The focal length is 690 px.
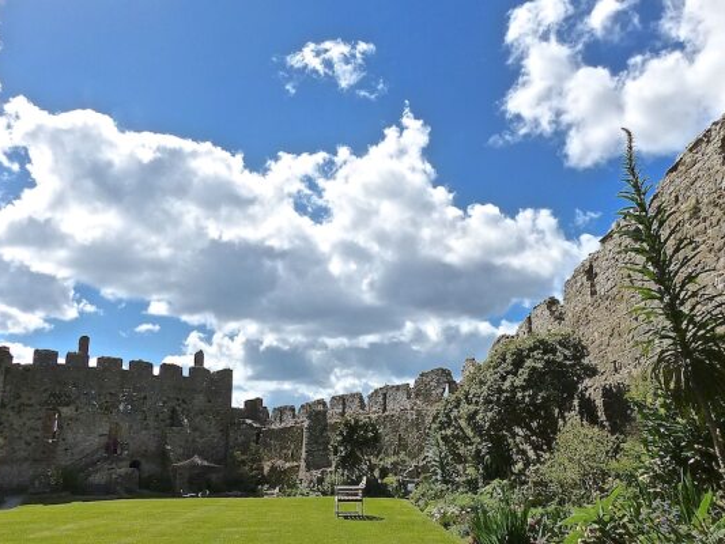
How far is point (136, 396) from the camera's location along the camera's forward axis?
43.3m

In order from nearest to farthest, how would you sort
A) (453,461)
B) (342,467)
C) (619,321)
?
1. (619,321)
2. (453,461)
3. (342,467)

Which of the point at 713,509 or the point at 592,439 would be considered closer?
the point at 713,509

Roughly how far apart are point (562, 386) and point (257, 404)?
31287mm

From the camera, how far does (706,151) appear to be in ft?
53.0

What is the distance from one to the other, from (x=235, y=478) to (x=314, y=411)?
267 inches

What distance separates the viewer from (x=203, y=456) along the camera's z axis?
144 ft

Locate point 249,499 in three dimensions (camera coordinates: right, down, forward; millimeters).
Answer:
(-4887, 9858, 29769)

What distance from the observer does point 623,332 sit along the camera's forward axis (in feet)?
64.2

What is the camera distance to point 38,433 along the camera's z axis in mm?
40143

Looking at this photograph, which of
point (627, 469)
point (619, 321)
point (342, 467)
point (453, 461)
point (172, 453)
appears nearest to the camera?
point (627, 469)

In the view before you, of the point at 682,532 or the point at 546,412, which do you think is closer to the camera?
the point at 682,532

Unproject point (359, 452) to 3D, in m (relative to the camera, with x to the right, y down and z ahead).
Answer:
(-0.13, 8.49, 32.47)

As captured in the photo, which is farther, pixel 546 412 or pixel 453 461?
pixel 453 461

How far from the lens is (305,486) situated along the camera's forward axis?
35.3 meters

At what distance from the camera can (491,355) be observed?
23384mm

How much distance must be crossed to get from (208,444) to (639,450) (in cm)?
3653

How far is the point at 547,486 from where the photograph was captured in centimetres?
1732

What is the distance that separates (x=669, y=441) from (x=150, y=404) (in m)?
38.0

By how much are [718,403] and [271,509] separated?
1706cm

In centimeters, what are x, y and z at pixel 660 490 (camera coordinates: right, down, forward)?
(452, 332, 1051)

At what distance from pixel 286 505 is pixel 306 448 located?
1258 cm

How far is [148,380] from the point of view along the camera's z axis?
44.1 meters
